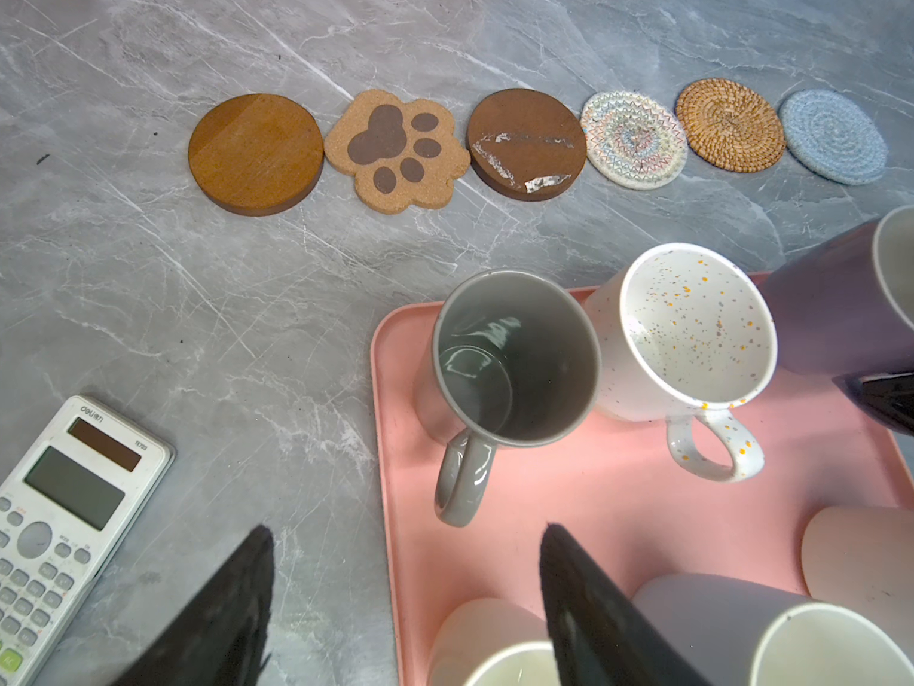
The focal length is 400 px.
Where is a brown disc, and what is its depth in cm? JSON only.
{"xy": [257, 139], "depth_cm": 34.0}
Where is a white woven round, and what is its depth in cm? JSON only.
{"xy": [636, 136], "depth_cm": 37.8}
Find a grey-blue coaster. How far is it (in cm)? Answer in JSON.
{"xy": [835, 141], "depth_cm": 39.6}
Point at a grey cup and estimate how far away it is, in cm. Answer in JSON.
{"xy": [509, 370], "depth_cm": 28.9}
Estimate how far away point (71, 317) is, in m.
0.29
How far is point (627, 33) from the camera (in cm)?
43.1
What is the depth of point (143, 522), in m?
0.26
